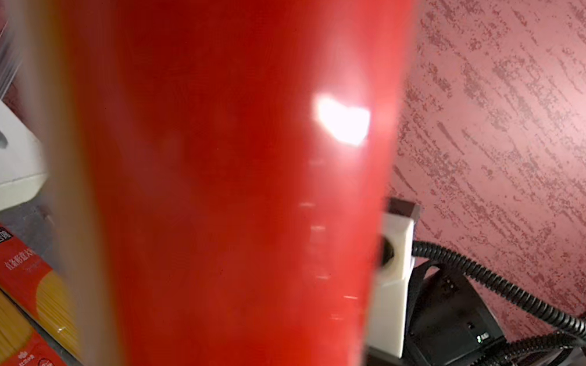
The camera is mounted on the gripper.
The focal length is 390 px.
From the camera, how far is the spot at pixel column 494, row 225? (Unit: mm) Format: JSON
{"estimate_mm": 700}
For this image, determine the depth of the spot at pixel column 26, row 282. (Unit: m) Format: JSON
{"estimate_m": 0.452}
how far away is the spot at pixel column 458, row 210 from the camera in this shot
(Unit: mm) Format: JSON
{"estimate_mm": 696}
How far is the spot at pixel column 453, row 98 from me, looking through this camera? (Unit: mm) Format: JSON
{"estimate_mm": 660}
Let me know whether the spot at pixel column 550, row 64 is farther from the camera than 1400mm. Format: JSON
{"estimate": false}
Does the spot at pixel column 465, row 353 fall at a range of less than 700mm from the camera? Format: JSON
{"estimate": true}
